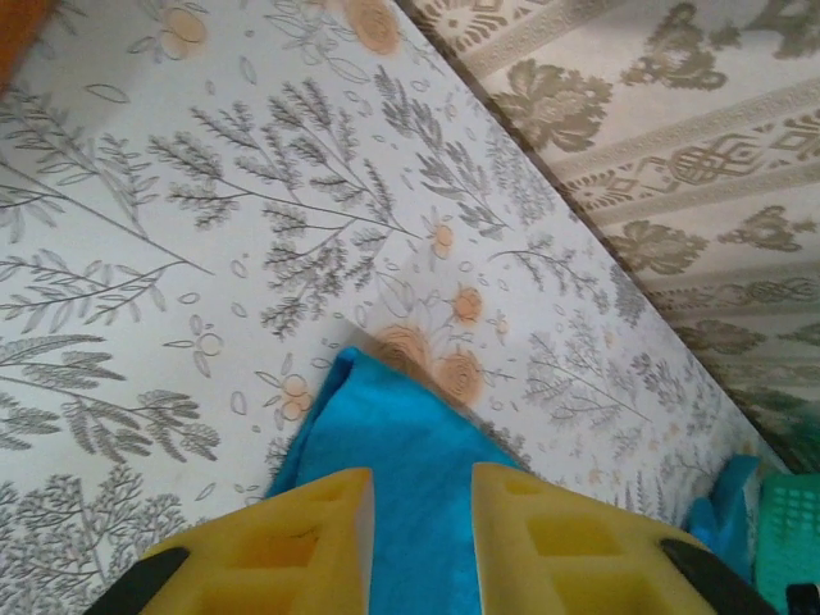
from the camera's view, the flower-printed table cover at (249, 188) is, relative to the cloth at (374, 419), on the left.
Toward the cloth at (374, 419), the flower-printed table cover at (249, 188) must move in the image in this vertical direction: down.
